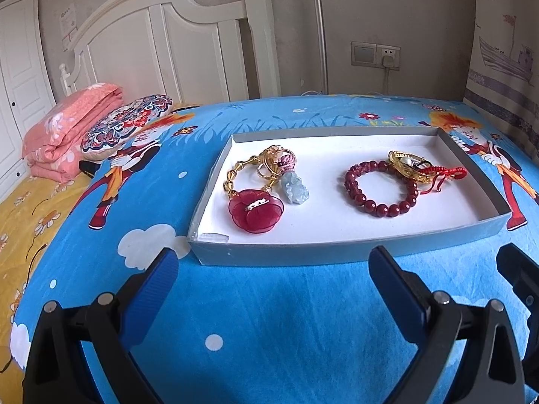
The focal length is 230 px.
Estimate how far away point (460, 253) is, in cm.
14.6
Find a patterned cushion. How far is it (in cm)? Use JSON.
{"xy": [128, 126], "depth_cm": 56.5}
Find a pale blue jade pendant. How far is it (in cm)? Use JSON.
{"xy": [294, 190], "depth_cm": 21.5}
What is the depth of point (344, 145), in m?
0.28
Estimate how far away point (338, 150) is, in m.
0.27
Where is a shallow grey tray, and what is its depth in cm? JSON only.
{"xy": [350, 251], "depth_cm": 15.2}
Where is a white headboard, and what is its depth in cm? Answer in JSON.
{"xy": [169, 47], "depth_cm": 75.6}
